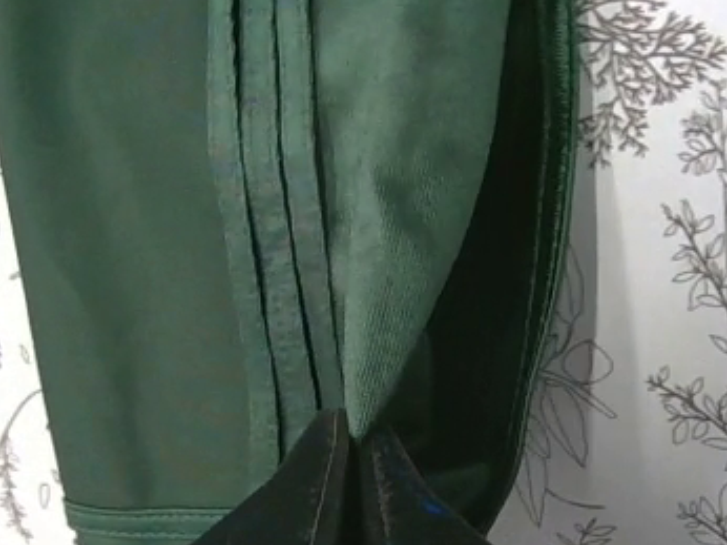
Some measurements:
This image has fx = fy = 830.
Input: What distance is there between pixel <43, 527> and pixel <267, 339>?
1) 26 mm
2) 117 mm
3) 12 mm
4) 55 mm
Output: 2
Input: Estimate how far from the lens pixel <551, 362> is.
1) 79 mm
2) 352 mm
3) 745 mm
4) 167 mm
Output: 4
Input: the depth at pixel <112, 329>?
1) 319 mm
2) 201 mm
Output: 2
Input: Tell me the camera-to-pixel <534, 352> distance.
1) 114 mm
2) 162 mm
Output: 2
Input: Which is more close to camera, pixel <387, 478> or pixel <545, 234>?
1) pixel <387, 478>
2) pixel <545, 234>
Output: 1
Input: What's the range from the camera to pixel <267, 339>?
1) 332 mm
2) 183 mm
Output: 2
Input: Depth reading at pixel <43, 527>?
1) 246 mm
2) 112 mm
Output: 1
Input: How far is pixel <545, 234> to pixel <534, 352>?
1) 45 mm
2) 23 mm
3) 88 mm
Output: 2
